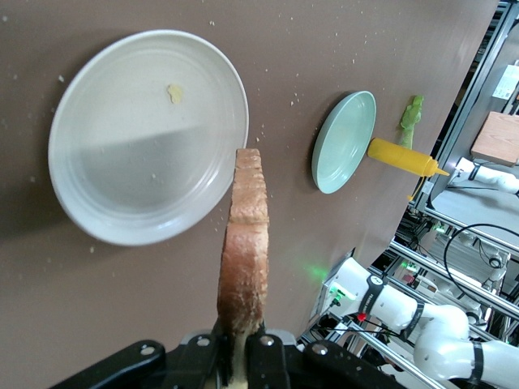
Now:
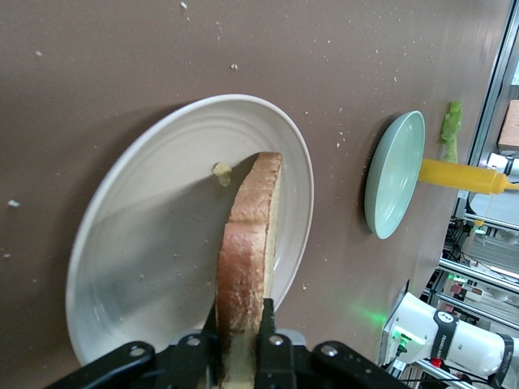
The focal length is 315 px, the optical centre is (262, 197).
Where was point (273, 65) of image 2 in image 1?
[243, 28]
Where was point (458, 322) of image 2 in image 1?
[386, 285]
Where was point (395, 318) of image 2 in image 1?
[335, 276]
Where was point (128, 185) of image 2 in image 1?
[129, 87]
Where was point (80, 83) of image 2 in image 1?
[109, 14]
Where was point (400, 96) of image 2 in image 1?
[357, 77]
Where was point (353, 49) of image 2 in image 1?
[314, 29]
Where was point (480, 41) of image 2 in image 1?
[453, 46]
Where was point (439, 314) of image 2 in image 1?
[372, 277]
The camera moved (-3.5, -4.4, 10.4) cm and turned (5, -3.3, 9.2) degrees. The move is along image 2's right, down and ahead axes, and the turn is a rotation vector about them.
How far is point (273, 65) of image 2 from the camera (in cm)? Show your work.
Same point in image 1: (243, 28)
Lens distortion: small
Corrected for the turn = (243, 28) rotated by (-5, 3.3, -9.2) degrees = (238, 66)
Parallax in x = 238 - 273 = -35 px
Pixels from centre = 238 - 262 = -24 px
Depth = (focal length * move right - pixels from centre * move ahead) / parallax = (315 * (-3.5) - (-24) * 10.4) / (-35) = (-1102.5 - (-249.6)) / (-35) = -852.9 / (-35) = 24.4 cm
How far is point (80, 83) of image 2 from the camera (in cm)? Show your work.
Same point in image 1: (109, 14)
Lens distortion: small
Corrected for the turn = (109, 14) rotated by (-5, 3.3, -9.2) degrees = (113, 76)
Parallax in x = 113 - 80 = 33 px
Pixels from centre = 113 - 262 = -149 px
Depth = (focal length * move right - pixels from centre * move ahead) / parallax = (315 * (-3.5) - (-149) * 10.4) / 33 = (-1102.5 - (-1549.6)) / 33 = 447.1 / 33 = 13.5 cm
